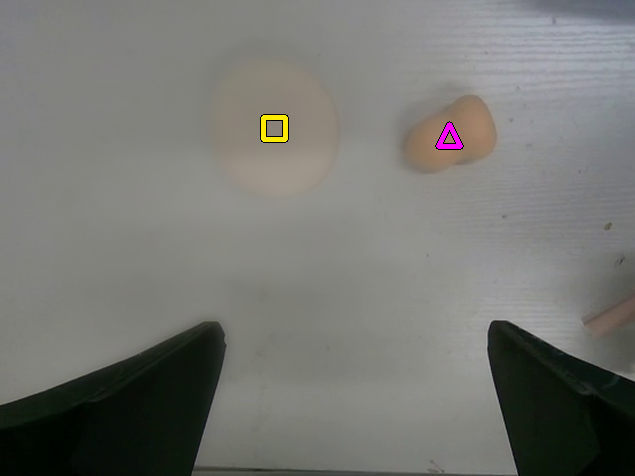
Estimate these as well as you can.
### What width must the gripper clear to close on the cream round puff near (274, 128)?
8.9 centimetres.

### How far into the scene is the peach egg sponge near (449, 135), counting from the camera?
26.5 centimetres.

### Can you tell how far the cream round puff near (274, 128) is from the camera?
29.5 centimetres.

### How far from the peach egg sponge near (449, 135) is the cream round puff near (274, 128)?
11.5 centimetres.

